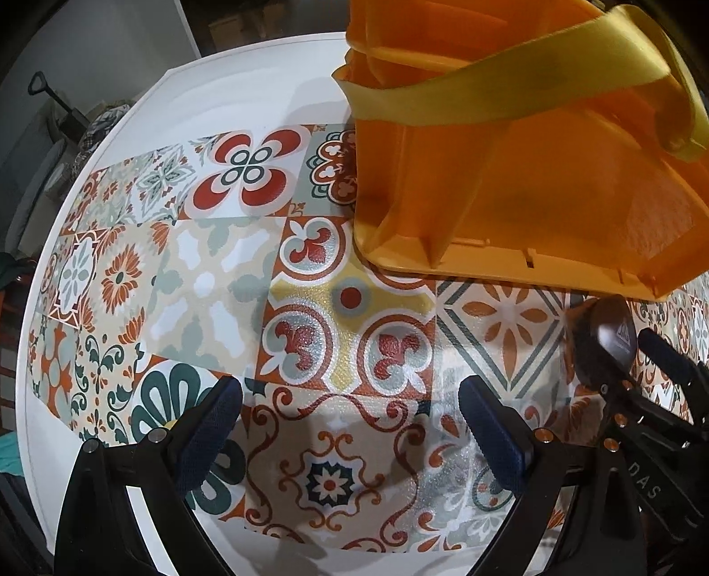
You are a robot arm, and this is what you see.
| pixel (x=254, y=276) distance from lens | 15.4 cm |
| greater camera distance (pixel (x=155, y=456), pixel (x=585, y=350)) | Pixel (x=585, y=350) |
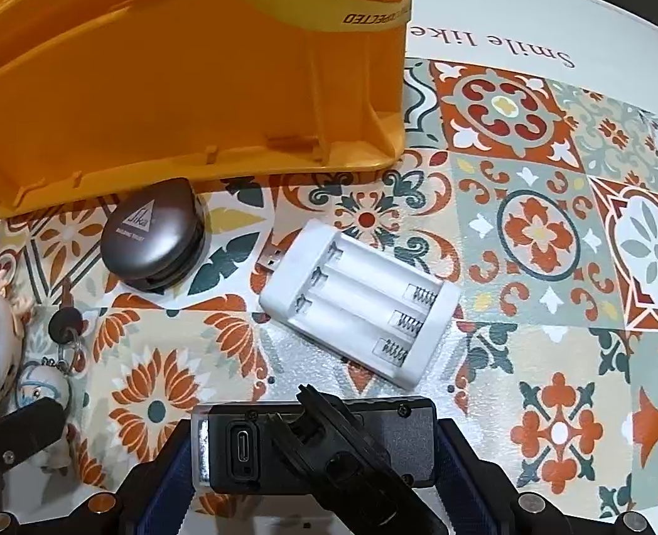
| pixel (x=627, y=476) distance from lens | 12.5 cm |
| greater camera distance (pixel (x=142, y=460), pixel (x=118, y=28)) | Pixel (x=142, y=460) |
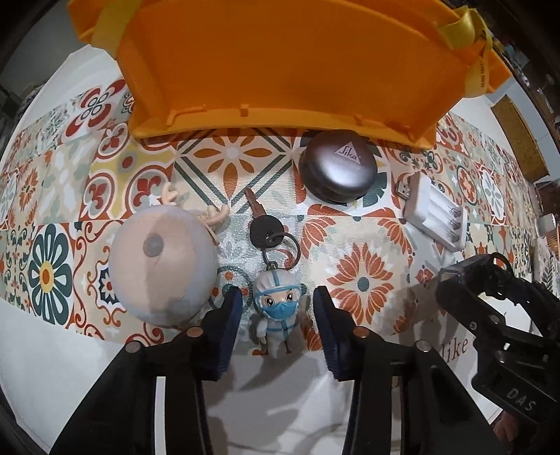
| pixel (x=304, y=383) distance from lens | 12.3 cm |
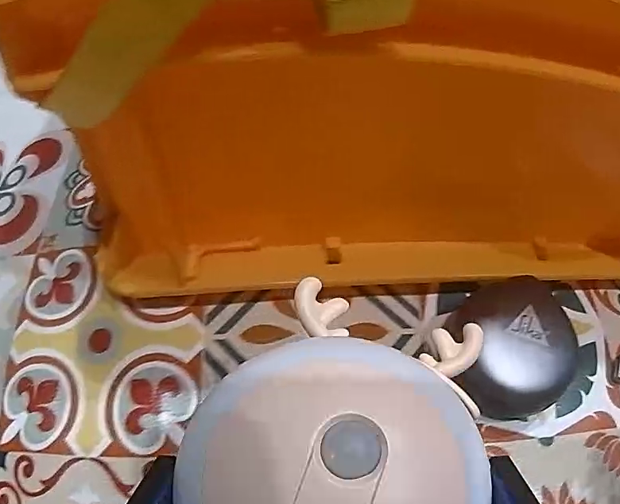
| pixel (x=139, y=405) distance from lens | 17.7 cm |
